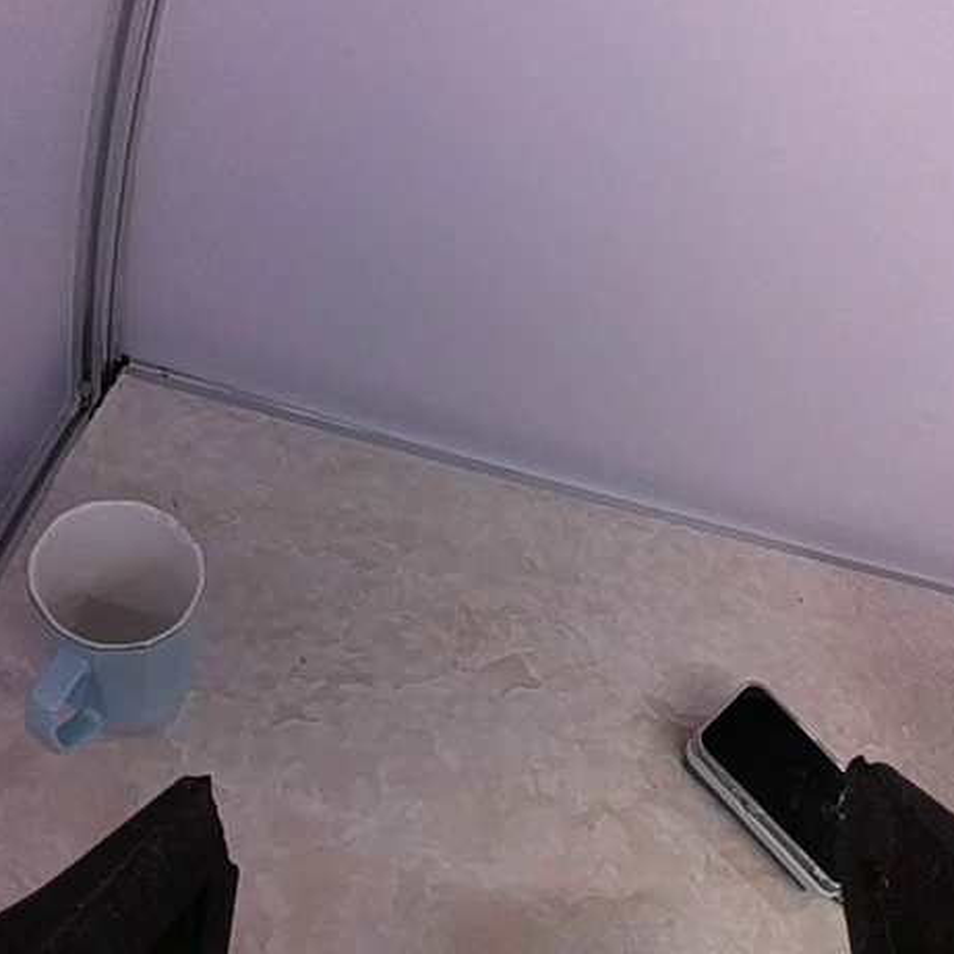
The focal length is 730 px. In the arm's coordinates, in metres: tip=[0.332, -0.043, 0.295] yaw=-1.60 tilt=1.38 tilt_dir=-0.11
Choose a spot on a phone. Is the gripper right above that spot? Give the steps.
Phone: pixel (764, 777)
Going straight down, the gripper lands: below the image
Gap right in the image ≈ 0.266 m
Gap up in the image ≈ 0.164 m
Image right, in the arm's axes = (cos(yaw), sin(yaw)) = (cos(-1.60), sin(-1.60)) = (-0.029, -1.000)
Image up, in the arm's axes = (-sin(yaw), cos(yaw)) = (1.000, -0.029)
Move = gap right * image right + gap up * image up = 0.266 * (-0.029, -1.000) + 0.164 * (1.000, -0.029) = (0.156, -0.271) m
New position = tip + move = (0.332, -0.043) + (0.156, -0.271) = (0.488, -0.314) m
Length of the move = sqrt(0.156^2 + (-0.271)^2) = 0.313 m
Lined up (within 0.02 m)? 0.313 >= 0.02, so no
